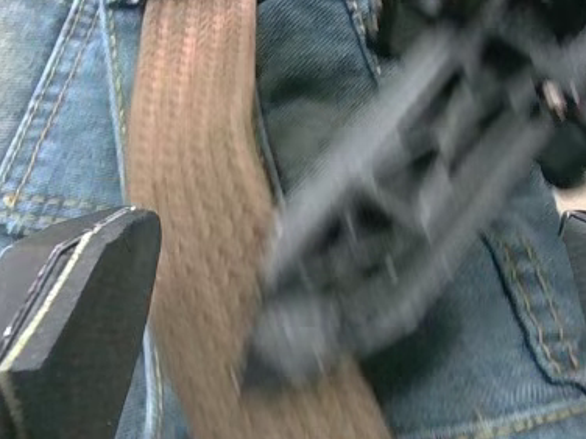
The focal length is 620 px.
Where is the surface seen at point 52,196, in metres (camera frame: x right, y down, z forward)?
(-0.065, -0.006, 0.170)

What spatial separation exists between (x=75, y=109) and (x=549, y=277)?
5.82 inches

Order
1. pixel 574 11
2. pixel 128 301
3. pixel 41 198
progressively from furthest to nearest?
pixel 41 198 > pixel 574 11 > pixel 128 301

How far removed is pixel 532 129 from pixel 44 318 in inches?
3.81

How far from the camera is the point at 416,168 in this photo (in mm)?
116

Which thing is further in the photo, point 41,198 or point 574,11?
point 41,198

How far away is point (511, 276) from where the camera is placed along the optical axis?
0.177 m

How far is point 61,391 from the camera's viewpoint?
0.068 m

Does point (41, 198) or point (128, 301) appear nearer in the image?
point (128, 301)

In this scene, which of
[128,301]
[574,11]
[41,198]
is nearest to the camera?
[128,301]

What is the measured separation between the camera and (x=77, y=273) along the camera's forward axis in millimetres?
73

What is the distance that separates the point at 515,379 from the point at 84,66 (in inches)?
6.04

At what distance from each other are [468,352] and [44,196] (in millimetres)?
122

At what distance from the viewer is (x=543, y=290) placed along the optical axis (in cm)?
17.5

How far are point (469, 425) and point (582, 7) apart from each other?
101 mm

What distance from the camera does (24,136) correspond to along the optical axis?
0.583 ft

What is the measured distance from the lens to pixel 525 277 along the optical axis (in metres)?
0.178

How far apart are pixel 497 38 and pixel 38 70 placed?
0.136m

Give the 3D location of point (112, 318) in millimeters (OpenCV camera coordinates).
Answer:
(-23, 13, 81)

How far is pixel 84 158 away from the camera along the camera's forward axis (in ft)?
0.579

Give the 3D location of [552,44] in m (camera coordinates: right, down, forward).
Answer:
(0.052, -0.035, 0.119)

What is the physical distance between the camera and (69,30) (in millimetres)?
194
